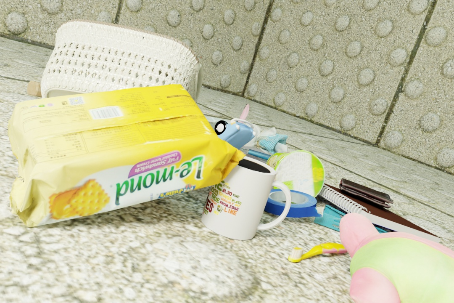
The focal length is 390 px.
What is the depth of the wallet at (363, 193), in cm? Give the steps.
Opposite edges: (339, 182), (392, 203)
Real size ≈ 11.5 cm
Size in pixels = √((392 − 339)² + (203 − 182)²) = 57 px
Depth = focal length × real size ÷ size in pixels = 390 × 11.5 ÷ 57 = 78.7 cm
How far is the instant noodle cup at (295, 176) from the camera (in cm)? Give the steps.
Opposite edges: (266, 163), (322, 163)
Real size ≈ 10.8 cm
Size in pixels = 322 − 266 = 56 px
Depth = focal length × real size ÷ size in pixels = 390 × 10.8 ÷ 56 = 75.2 cm
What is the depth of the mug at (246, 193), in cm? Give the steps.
Opposite edges: (209, 229), (274, 170)
Real size ≈ 11.4 cm
Size in pixels = √((274 − 209)² + (229 − 170)²) = 88 px
Depth = focal length × real size ÷ size in pixels = 390 × 11.4 ÷ 88 = 50.5 cm
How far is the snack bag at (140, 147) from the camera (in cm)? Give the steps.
Opposite edges: (9, 196), (244, 154)
Real size ≈ 27.4 cm
Size in pixels = √((244 − 9)² + (196 − 154)²) = 239 px
Depth = focal length × real size ÷ size in pixels = 390 × 27.4 ÷ 239 = 44.7 cm
